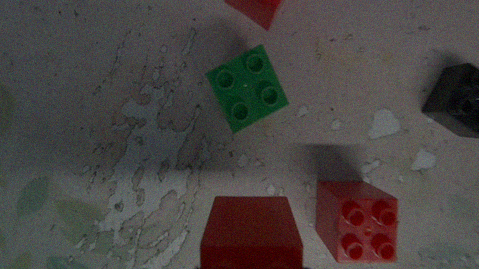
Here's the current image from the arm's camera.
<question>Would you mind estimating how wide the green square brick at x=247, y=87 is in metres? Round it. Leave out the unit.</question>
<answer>0.03</answer>
